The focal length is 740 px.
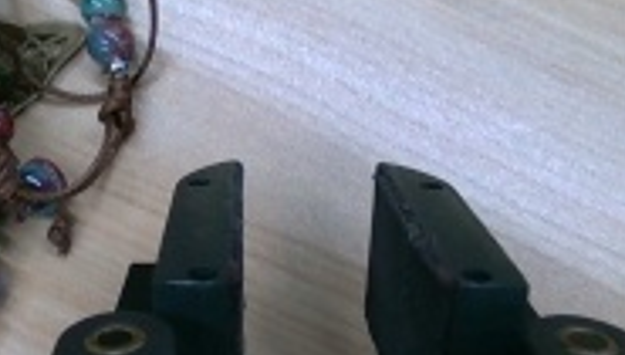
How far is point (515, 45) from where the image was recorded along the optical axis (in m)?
0.14

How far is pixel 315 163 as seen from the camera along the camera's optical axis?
0.13 m

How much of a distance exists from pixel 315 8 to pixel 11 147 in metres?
0.06

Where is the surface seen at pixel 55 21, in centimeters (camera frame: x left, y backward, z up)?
(4.6, -12.9, 2.8)

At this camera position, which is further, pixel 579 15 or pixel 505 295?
pixel 579 15

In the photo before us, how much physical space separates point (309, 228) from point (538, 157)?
0.137ft

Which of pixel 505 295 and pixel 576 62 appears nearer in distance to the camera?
pixel 505 295

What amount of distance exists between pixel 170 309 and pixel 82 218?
0.06 m

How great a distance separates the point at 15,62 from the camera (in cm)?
12.3

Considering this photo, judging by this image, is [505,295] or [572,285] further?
[572,285]

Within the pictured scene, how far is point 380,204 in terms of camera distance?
95mm

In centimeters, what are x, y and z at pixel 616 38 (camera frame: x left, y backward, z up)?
(-5.4, -13.7, 2.5)

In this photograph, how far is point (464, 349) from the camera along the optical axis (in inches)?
2.93

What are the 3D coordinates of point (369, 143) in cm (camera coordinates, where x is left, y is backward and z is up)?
(-1.0, -12.8, 0.6)

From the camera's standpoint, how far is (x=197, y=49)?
130 mm

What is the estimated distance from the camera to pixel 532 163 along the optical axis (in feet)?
0.42

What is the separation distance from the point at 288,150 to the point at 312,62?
0.67 inches

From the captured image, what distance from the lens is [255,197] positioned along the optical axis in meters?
0.12

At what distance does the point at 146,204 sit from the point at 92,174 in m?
0.01

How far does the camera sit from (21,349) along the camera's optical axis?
11.3 cm
